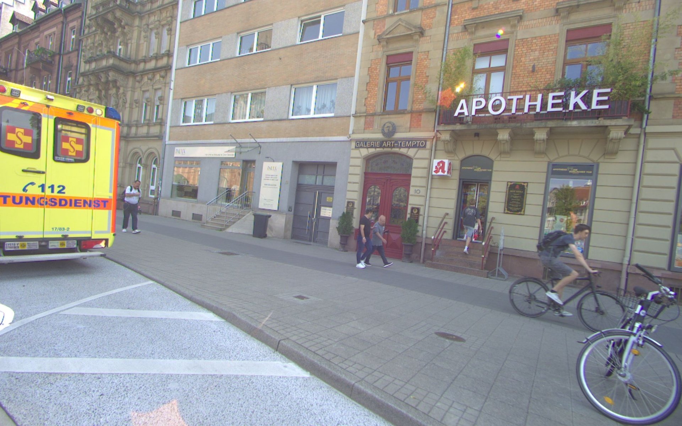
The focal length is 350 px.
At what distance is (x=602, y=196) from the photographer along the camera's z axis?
10142mm

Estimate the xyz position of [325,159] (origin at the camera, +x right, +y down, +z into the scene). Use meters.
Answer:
(-0.77, -2.65, 15.40)

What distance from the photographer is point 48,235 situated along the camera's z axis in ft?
18.2

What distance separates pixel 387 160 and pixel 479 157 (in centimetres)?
350

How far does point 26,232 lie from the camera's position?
531 cm

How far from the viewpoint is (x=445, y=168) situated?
39.1 feet

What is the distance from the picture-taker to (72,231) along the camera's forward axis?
5800 millimetres

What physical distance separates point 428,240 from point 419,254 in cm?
59

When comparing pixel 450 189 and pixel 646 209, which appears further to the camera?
pixel 450 189

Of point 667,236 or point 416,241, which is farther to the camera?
point 416,241

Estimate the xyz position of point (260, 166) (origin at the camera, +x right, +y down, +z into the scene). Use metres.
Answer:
(-4.09, -2.69, 17.47)

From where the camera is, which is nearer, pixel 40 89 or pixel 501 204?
pixel 501 204

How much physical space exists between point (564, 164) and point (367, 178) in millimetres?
6848

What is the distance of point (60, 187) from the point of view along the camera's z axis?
5.65 metres

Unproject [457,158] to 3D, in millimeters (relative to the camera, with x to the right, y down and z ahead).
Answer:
(4033, -2173, 12308)

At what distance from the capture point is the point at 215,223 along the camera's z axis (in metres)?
16.6

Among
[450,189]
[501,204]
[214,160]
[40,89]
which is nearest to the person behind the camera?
[501,204]

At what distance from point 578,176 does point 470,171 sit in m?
3.15

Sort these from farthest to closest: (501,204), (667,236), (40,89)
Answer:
(40,89) → (501,204) → (667,236)

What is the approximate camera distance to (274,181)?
16.8 metres

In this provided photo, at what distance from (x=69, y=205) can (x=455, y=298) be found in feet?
23.5

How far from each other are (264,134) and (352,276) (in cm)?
1128

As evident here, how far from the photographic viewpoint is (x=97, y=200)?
6136mm
